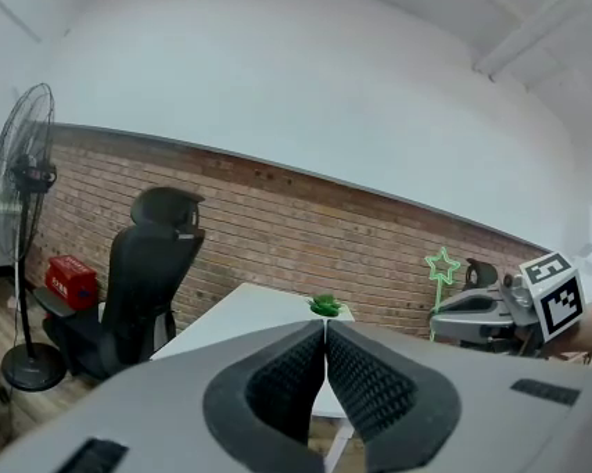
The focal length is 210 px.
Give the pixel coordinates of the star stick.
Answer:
[441, 267]

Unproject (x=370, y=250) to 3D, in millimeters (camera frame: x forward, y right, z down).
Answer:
(1216, 451, 89)

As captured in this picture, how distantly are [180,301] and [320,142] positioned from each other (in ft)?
4.039

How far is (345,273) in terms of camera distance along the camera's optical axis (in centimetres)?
121.5

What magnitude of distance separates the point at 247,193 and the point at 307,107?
0.599m

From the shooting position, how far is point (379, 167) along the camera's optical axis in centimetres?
106.7

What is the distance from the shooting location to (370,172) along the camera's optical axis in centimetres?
106.7

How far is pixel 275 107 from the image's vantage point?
3.409 ft

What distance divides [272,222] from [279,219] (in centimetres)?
4.2

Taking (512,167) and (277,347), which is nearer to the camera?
(277,347)

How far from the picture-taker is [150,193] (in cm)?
64.2

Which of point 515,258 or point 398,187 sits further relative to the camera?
point 515,258

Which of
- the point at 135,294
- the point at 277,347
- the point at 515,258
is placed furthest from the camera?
the point at 515,258

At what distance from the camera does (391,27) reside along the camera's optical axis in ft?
3.376

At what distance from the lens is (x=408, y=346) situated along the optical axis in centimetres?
7.5

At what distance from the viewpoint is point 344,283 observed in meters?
1.216

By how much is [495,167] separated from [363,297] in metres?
1.381

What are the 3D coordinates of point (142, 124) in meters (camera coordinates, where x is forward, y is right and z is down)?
(1.019, -0.939, -0.639)
